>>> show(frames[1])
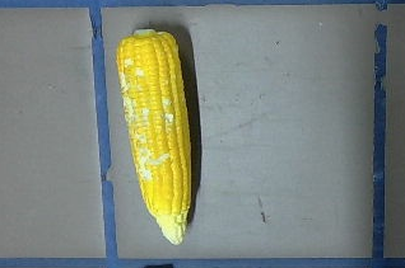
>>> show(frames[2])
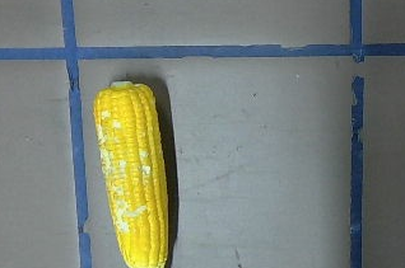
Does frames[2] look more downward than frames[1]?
No

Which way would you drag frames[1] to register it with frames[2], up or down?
Down

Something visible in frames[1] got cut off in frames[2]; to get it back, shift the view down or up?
Down

